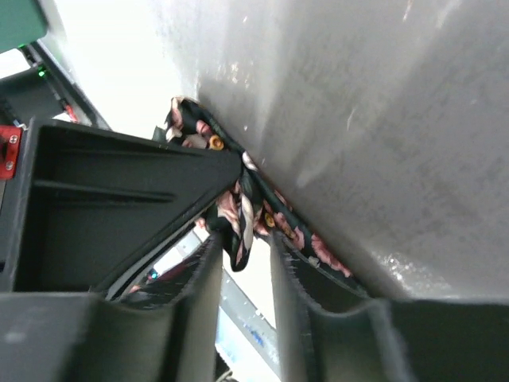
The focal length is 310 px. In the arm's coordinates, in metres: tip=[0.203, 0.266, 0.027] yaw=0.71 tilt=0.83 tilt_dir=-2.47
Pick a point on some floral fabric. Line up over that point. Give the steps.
Floral fabric: pixel (251, 210)
Spot straight below the gripper: (254, 229)
Gap right in the image ≈ -0.001 m
Gap up in the image ≈ 0.018 m
Image right, in the arm's axes = (cos(yaw), sin(yaw)) = (cos(0.71), sin(0.71)) = (0.758, 0.652)
Image up, in the arm's axes = (-sin(yaw), cos(yaw)) = (-0.652, 0.758)
Move = gap right · image right + gap up · image up = -0.001 · (0.758, 0.652) + 0.018 · (-0.652, 0.758) = (-0.012, 0.013) m
Goal = tip + move = (0.203, 0.266) + (-0.012, 0.013) = (0.191, 0.279) m
Length of the move = √((-0.012)² + 0.013²) = 0.018 m
Lined up before moving (within 0.02 m)? 0.018 < 0.02, so yes
